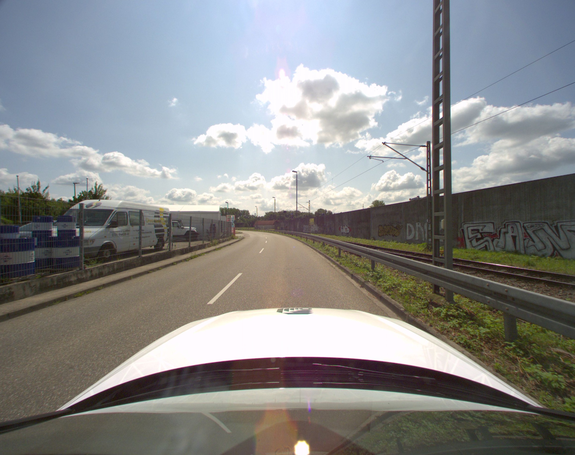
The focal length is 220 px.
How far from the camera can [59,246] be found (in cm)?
605

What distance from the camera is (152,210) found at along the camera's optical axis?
1141cm

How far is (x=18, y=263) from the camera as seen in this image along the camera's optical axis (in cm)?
501

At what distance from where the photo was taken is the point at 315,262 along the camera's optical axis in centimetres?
877

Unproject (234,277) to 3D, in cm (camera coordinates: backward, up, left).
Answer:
(-654, -153, 174)

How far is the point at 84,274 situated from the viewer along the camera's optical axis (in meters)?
6.14

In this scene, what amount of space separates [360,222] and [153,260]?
2562 centimetres

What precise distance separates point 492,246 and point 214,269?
16.2 meters

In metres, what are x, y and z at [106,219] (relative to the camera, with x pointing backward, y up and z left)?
(-7.16, 0.21, 6.16)

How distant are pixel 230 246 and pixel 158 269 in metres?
9.43

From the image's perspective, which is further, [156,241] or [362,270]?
[156,241]

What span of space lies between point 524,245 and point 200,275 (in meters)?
16.5

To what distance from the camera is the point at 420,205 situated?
1910cm

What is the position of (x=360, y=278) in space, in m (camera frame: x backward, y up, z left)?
(-5.62, -1.34, -1.81)

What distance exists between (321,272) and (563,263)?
33.4 ft

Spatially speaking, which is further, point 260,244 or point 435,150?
point 260,244

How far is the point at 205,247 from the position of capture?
52.5ft

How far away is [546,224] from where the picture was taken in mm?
10922

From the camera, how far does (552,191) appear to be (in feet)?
35.1

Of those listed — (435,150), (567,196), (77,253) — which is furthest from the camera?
(567,196)

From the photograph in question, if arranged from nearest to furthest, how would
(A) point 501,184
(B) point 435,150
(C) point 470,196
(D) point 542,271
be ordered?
(B) point 435,150 → (D) point 542,271 → (A) point 501,184 → (C) point 470,196

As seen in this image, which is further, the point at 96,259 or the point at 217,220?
the point at 217,220

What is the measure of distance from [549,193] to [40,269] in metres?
20.5
